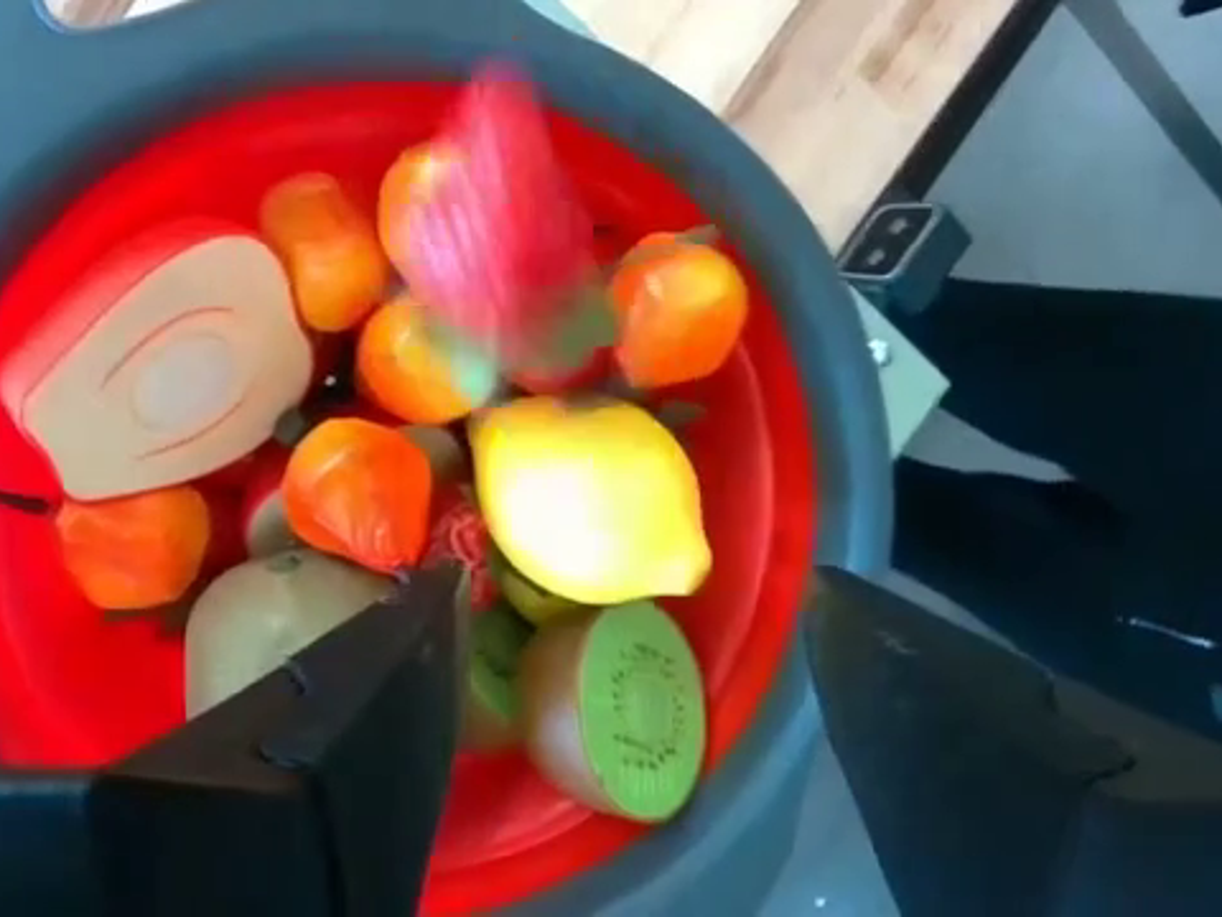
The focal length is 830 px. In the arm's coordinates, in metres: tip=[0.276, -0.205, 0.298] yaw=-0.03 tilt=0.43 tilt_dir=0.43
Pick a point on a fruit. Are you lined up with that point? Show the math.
Fruit: at (579, 497)
Going straight down, the gripper lands at: (478, 504)
Error right in the picture ~ 0.016 m
Error up in the picture ~ 0.003 m
Picture right, in the arm's axes = (cos(yaw), sin(yaw)) = (cos(-0.03), sin(-0.03)) = (1.000, -0.030)
Picture up, in the arm's axes = (-sin(yaw), cos(yaw)) = (0.030, 1.000)
Move = error right * picture right + error up * picture up = 0.016 * (1.000, -0.030) + 0.003 * (0.030, 1.000) = (0.016, 0.003) m
Target = tip + move = (0.276, -0.205) + (0.016, 0.003) = (0.292, -0.202) m
Distance to move = sqrt(0.016**2 + 0.003**2) = 0.016 m
Lined up (within 0.02 m)? 0.016 < 0.02, so yes
